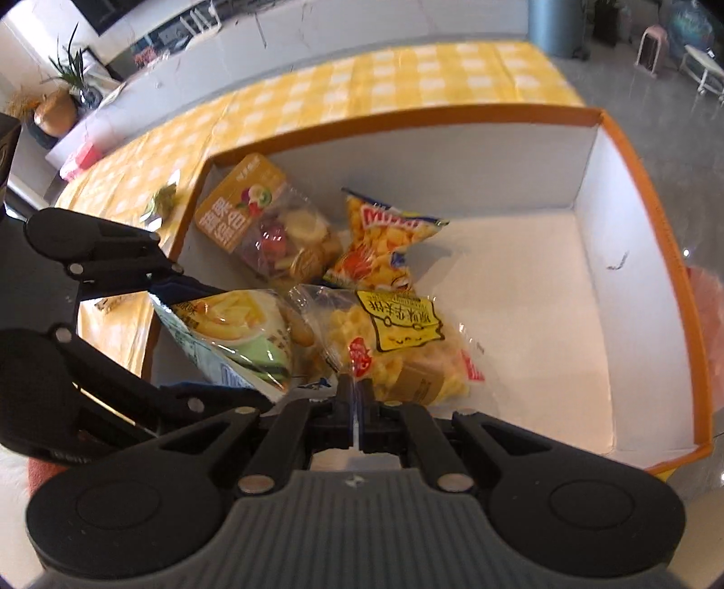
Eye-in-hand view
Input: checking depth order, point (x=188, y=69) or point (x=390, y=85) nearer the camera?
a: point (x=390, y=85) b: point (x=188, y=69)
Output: a
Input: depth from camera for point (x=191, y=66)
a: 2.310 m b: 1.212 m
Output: b
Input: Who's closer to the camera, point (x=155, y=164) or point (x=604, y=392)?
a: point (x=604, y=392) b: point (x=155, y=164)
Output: a
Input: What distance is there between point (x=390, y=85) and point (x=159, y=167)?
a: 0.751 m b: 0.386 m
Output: b
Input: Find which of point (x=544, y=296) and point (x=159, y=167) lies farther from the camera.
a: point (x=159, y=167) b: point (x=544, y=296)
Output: a
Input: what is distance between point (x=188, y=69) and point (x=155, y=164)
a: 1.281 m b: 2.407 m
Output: a
